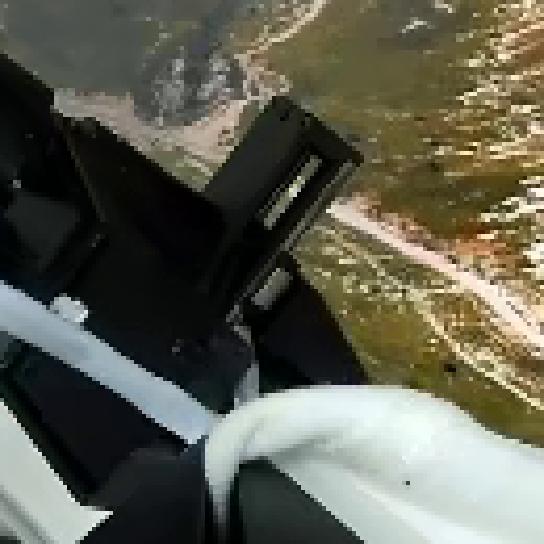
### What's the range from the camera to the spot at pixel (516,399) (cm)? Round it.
Somewhere near 42 centimetres.

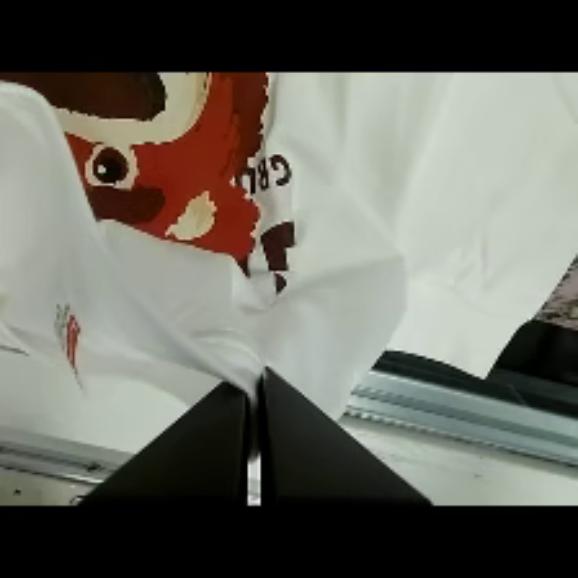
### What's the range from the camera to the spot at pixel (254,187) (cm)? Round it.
Somewhere near 32 centimetres.

